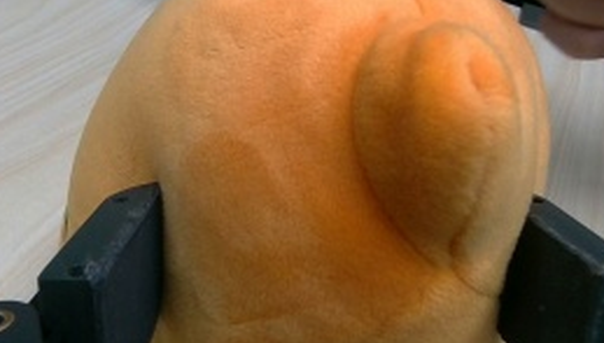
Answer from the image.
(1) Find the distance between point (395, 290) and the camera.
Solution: roughly 7.7 centimeters
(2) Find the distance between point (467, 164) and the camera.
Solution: roughly 6.9 centimeters
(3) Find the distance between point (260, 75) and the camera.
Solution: roughly 8.0 centimeters
